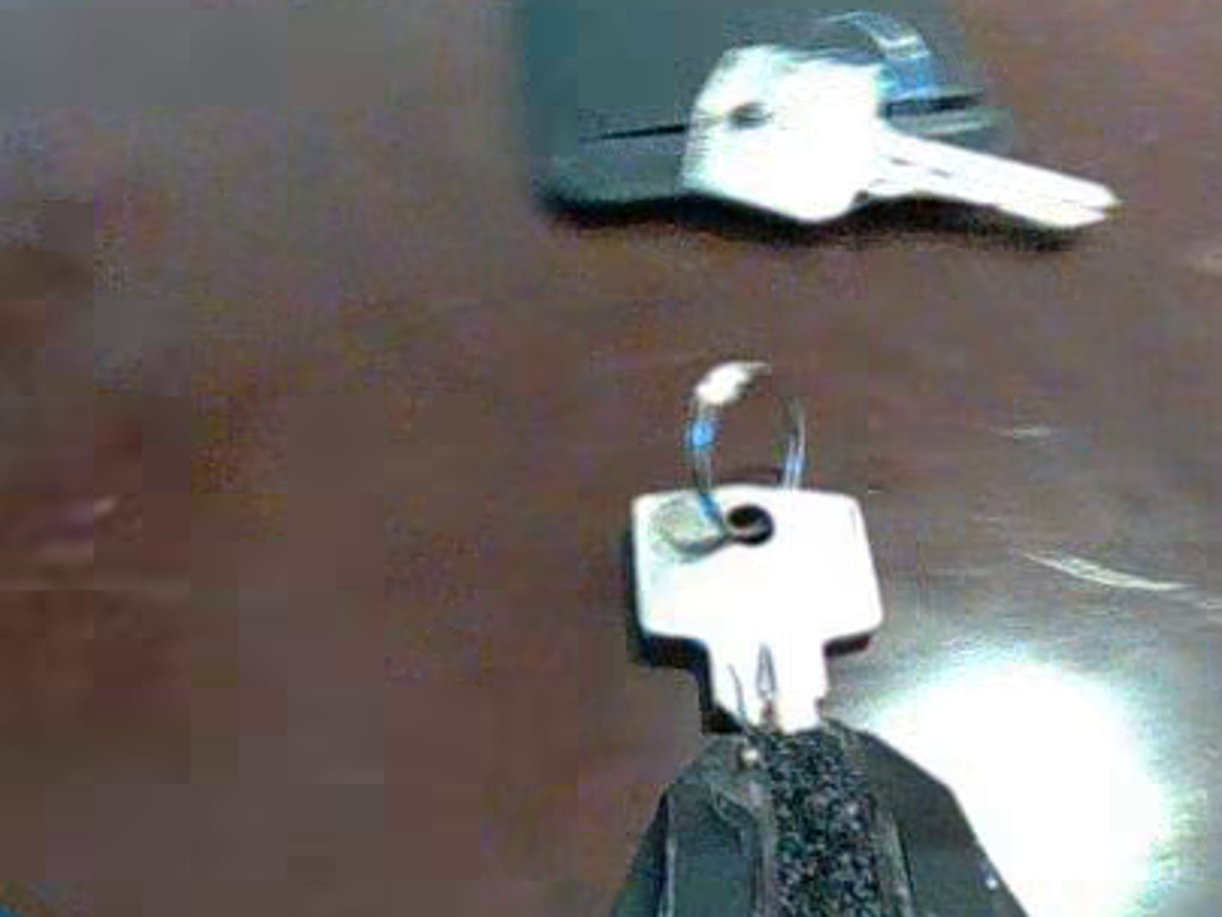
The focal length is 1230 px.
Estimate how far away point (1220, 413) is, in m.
0.146
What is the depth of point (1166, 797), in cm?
12.1
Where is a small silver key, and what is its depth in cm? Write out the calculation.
Position in the image: (790, 137)
Opposite edges: (695, 105), (1104, 216)
Apparent size = sqrt((1104 - 695)^2 + (216 - 105)^2) = 424 px
True size: about 5.7 cm
Depth = focal length * true size / apparent size = 1230 * 5.7 / 424 = 16.5 cm
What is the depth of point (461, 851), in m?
0.116
